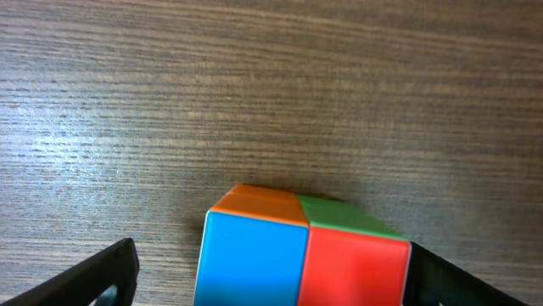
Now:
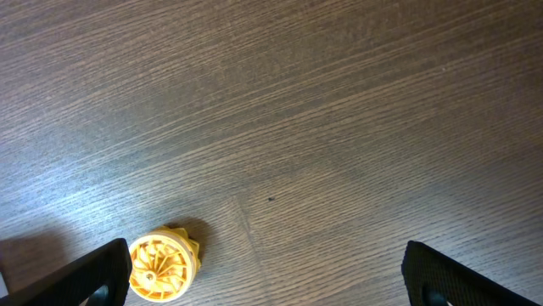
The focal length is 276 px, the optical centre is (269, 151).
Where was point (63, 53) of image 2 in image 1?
[80, 46]
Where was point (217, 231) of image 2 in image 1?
out of view
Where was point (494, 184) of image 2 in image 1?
out of view
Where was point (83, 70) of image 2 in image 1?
[103, 90]
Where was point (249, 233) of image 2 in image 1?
out of view
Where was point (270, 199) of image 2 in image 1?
out of view
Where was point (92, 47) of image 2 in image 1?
[137, 57]
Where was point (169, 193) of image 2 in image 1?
out of view
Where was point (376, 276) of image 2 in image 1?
out of view
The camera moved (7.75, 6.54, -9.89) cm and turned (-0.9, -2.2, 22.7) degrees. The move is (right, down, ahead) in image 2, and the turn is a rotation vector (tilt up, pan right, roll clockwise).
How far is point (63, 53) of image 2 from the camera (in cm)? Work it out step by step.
Same point in image 1: (80, 46)
Lens distortion: small
Corrected for the turn = (80, 46) rotated by (0.9, 2.2, -22.7) degrees = (68, 121)
Disparity in y = 121 - 53 = 68 px
Pixels from centre = 121 - 151 = -30 px
Depth = (focal length * move down - pixels from centre * move ahead) / disparity = (276 * 6.54 - (-30) * (-9.89)) / 68 = (1805.04 - 296.7) / 68 = 1508.34 / 68 = 22.2 cm
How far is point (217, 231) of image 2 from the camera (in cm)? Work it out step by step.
Same point in image 1: out of view, so can't triangulate
Estimated depth: about 21.9 cm
